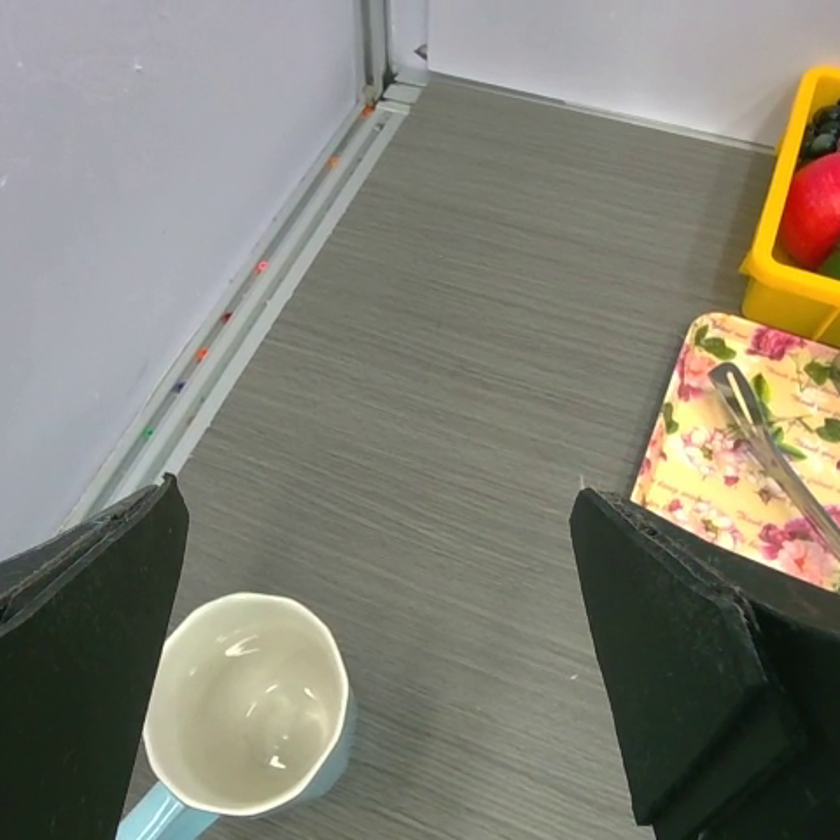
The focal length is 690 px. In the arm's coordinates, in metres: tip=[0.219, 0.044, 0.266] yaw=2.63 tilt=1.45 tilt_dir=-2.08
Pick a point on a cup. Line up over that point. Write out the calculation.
Cup: at (251, 707)
Going straight down, the gripper lands at: (401, 717)
Offset right in the image ≈ -0.078 m
Offset up in the image ≈ 0.003 m
Image right, in the arm's axes = (cos(yaw), sin(yaw)) = (cos(2.63), sin(2.63)) = (-0.872, 0.490)
Image up, in the arm's axes = (-sin(yaw), cos(yaw)) = (-0.490, -0.872)
Move = offset right * image right + offset up * image up = -0.078 * (-0.872, 0.490) + 0.003 * (-0.490, -0.872) = (0.067, -0.041) m
Goal = tip + move = (0.219, 0.044) + (0.067, -0.041) = (0.286, 0.003) m
Distance to move = sqrt(0.067^2 + (-0.041)^2) = 0.079 m
Lined up before the move (within 0.02 m)? 0.079 >= 0.02, so no
